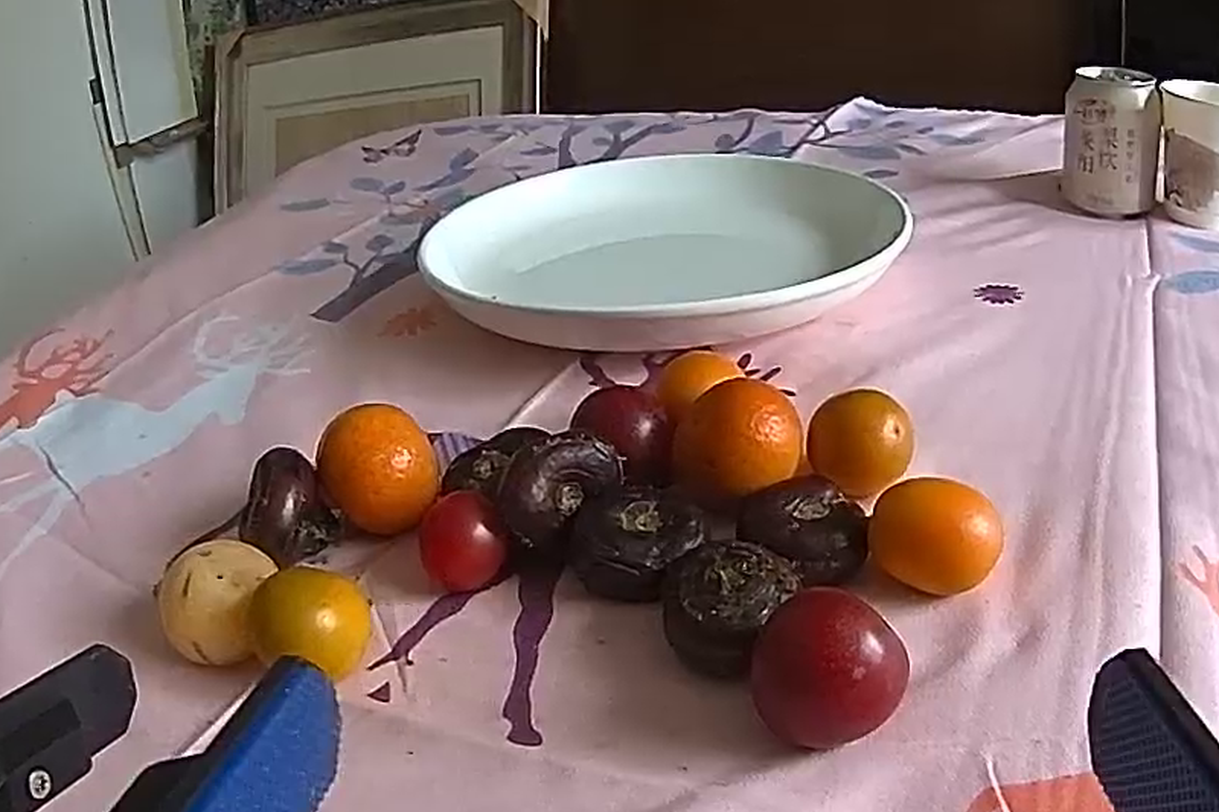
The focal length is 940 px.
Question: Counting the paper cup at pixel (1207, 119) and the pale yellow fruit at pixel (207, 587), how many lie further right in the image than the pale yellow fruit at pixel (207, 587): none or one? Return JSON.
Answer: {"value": "one"}

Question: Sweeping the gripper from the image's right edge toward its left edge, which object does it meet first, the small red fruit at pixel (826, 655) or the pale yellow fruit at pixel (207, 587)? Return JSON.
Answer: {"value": "the small red fruit"}

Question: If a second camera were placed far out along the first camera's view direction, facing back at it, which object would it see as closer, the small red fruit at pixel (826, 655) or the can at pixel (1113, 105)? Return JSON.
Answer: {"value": "the can"}

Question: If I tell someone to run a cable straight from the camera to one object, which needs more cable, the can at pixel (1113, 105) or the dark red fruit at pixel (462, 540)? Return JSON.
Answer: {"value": "the can"}

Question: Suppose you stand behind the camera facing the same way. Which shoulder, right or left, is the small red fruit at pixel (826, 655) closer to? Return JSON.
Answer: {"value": "right"}

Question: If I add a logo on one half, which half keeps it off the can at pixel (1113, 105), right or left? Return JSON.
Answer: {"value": "left"}

